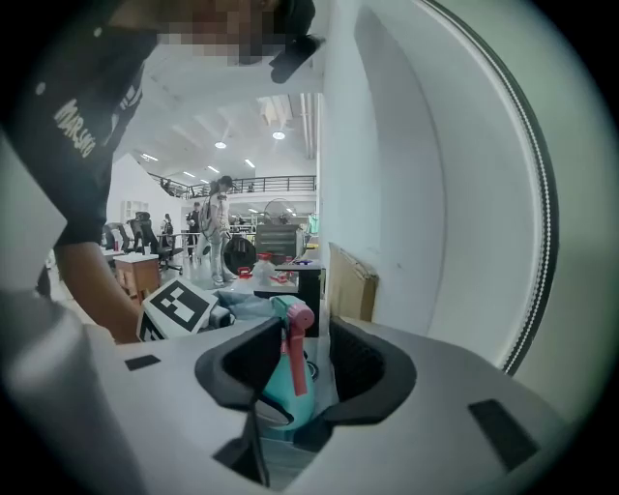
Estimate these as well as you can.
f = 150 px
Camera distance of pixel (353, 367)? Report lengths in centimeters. roughly 7.2 centimeters
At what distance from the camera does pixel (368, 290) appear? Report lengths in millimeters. roughly 174 millimeters
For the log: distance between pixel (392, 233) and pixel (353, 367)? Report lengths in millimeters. roughly 135 millimeters
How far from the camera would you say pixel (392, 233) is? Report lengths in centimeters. roughly 15.1 centimeters
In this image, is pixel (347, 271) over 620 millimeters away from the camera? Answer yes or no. no
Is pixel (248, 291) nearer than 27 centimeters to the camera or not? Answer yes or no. no
